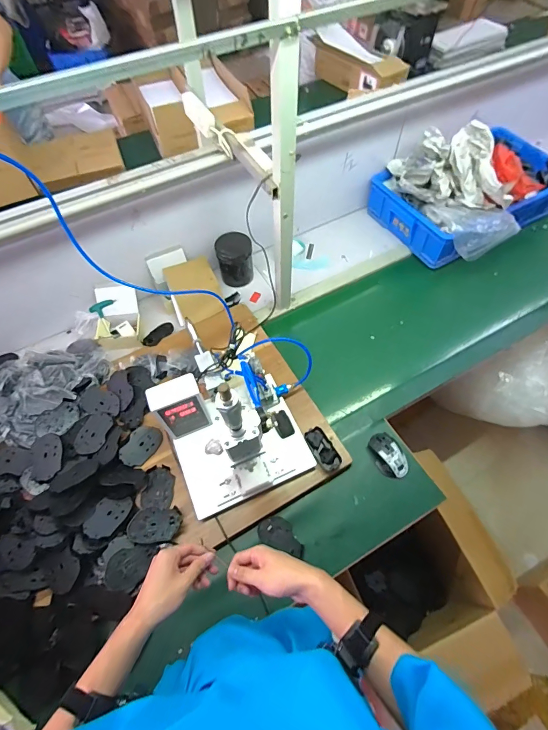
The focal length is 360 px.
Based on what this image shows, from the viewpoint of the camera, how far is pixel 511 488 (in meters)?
1.653

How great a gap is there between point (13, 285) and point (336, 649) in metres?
1.120

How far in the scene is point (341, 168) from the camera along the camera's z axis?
1.228 metres

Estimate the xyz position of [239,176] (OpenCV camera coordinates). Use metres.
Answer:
(-0.099, -0.538, 1.037)

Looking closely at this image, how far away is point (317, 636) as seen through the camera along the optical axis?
0.530 meters

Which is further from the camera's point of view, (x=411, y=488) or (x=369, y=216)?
(x=369, y=216)

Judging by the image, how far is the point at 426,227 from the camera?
119.4 centimetres

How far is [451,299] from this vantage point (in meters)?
1.192

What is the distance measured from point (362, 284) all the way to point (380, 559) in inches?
38.24

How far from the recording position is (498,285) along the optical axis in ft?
3.986

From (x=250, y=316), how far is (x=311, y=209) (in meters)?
0.490

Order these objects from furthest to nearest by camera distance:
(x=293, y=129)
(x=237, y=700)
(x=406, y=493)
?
(x=406, y=493) > (x=293, y=129) > (x=237, y=700)

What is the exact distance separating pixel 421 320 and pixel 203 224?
0.744 metres

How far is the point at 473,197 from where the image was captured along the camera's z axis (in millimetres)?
1153

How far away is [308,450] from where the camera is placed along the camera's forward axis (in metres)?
0.898

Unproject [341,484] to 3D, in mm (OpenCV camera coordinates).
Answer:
(169, 299, 908)

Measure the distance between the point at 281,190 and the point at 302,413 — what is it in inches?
21.43

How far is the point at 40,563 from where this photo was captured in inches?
31.00

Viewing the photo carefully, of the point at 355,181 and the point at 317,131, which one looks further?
the point at 355,181

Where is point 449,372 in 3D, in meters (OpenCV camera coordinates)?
(0.508, 0.021, 1.050)

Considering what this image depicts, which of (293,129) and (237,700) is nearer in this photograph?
(237,700)

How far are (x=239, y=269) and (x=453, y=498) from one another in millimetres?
1096

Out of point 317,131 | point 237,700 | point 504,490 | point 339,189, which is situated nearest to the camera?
point 237,700
